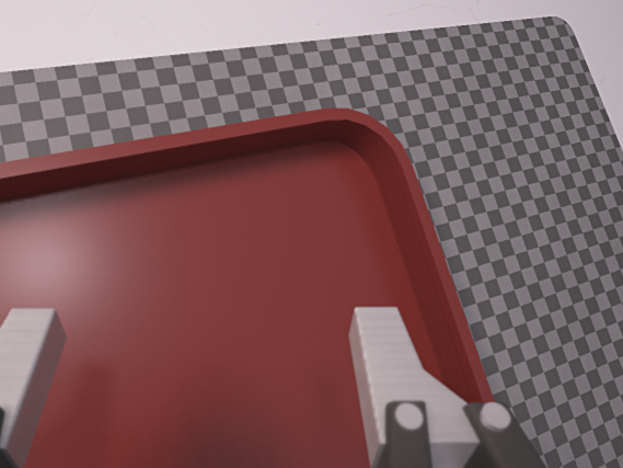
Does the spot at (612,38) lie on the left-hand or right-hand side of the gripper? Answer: Right
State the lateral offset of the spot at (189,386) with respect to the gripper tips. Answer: 1.5 centimetres left
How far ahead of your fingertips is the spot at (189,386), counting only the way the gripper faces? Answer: 3.2 centimetres
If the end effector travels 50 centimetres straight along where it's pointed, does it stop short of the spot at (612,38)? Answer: No
